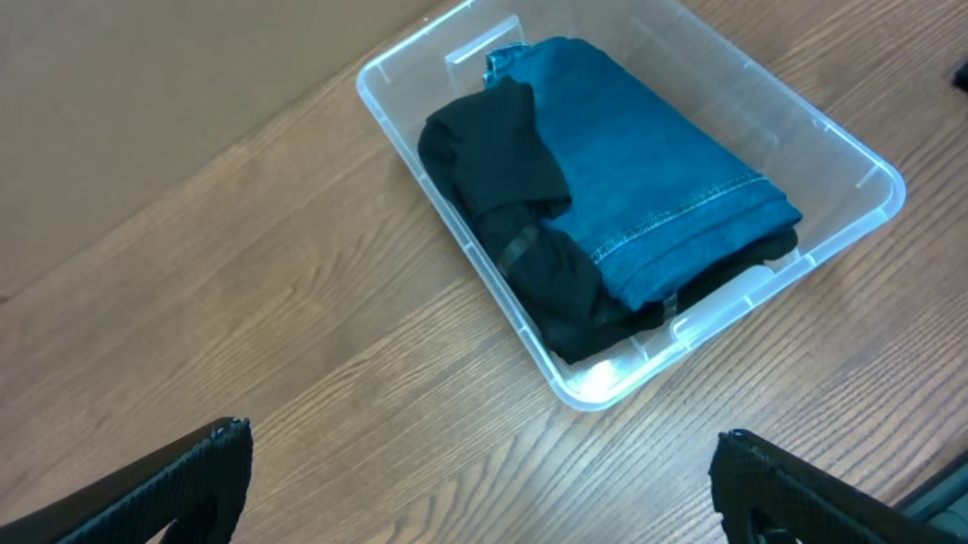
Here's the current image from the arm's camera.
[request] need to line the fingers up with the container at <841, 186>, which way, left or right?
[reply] right
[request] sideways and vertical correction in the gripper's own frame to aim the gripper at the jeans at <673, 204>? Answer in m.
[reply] 0.150 right and 0.051 down
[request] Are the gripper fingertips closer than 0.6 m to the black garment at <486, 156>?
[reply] Yes
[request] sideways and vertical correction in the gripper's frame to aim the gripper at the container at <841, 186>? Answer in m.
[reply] 0.267 right and 0.030 down
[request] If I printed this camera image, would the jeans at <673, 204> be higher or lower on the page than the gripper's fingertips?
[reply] Higher
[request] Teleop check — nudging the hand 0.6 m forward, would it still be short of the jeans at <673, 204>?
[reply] No
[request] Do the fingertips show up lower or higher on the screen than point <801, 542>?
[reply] Higher
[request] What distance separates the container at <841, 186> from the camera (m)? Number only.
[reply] 0.365
